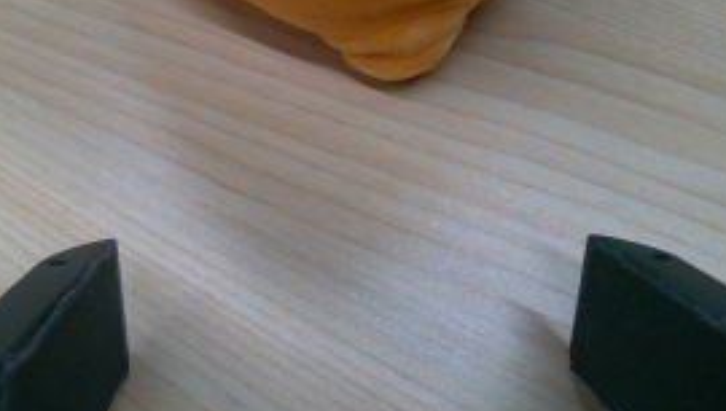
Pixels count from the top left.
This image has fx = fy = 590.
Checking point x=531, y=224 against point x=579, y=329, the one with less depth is point x=579, y=329.
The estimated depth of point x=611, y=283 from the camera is 3 in.
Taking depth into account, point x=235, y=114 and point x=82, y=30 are 2 in apart.
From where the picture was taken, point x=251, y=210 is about 5 in away.
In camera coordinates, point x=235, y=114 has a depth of 5 in.
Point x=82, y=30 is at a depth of 5 in.
